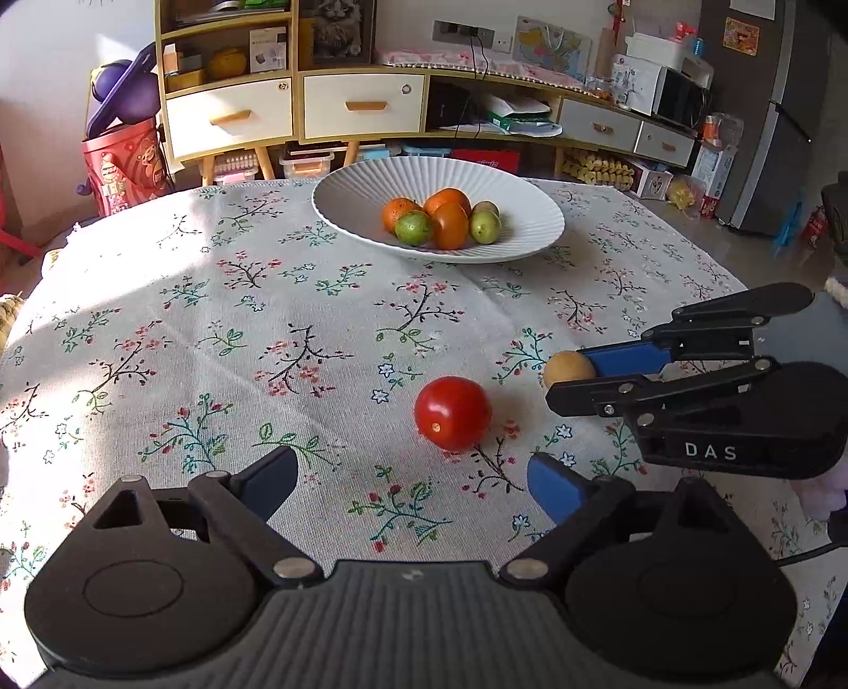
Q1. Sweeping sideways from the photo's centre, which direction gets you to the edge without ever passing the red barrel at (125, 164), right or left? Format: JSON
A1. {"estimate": "right"}

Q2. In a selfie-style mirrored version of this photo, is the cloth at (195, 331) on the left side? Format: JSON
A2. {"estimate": "no"}

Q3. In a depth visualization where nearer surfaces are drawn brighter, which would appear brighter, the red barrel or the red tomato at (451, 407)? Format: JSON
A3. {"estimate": "the red tomato"}

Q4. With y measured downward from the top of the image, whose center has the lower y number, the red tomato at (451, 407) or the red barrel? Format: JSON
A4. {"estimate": "the red barrel"}

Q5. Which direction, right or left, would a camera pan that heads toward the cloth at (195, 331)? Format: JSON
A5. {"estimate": "left"}

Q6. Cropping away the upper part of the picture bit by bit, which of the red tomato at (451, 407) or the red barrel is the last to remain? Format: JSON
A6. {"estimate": "the red tomato"}

